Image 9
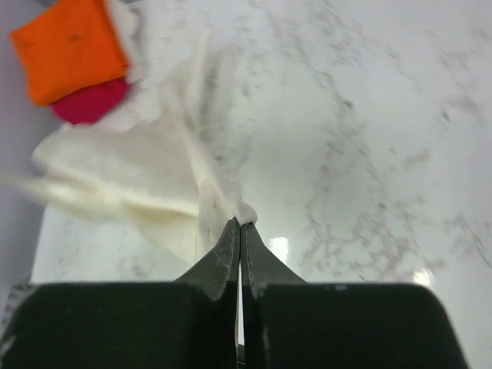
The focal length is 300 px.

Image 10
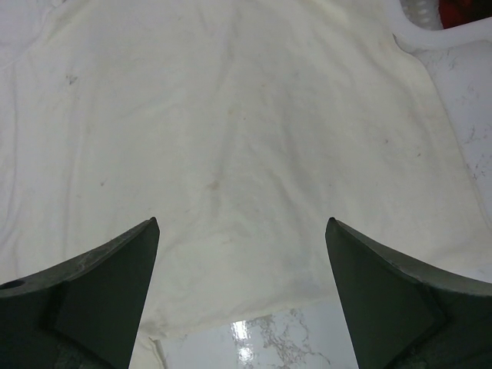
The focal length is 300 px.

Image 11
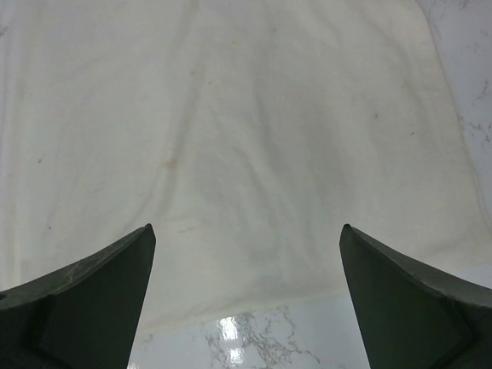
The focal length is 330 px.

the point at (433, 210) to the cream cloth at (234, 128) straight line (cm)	19
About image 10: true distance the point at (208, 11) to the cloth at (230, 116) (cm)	14
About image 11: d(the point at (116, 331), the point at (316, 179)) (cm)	23
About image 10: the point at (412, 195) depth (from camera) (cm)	31
